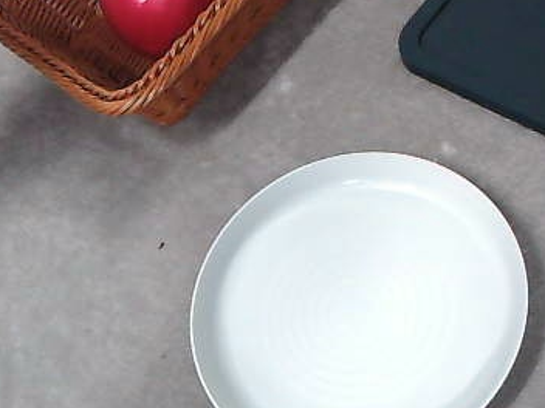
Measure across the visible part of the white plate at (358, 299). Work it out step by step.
Physical span ≈ 18.3 cm
Edges: (191, 323), (526, 296)
Span in pixels = √((526 − 191)² + (323 − 296)²) = 336 px
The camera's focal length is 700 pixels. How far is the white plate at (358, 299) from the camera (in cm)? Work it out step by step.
Distance = focal length × physical span ÷ span in pixels = 700 × 18.3 ÷ 336 = 38.1 cm
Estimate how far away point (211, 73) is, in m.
0.480
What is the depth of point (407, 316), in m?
0.377
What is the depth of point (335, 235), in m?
0.410
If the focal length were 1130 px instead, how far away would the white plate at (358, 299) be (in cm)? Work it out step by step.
Distance = focal length × physical span ÷ span in pixels = 1130 × 18.3 ÷ 336 = 61.5 cm
